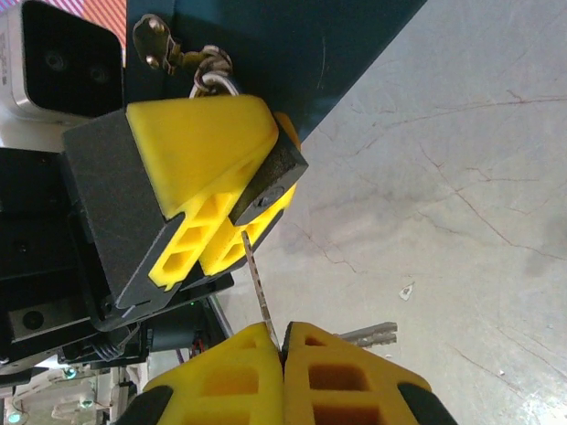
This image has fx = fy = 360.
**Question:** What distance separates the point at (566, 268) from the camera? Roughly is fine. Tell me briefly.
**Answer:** The point at (566, 268) sits 115 mm from the camera.

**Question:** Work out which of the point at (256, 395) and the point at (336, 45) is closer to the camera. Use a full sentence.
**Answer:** Out of the point at (256, 395) and the point at (336, 45), closest to the camera is the point at (256, 395).

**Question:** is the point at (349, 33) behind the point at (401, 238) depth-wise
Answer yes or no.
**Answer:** no

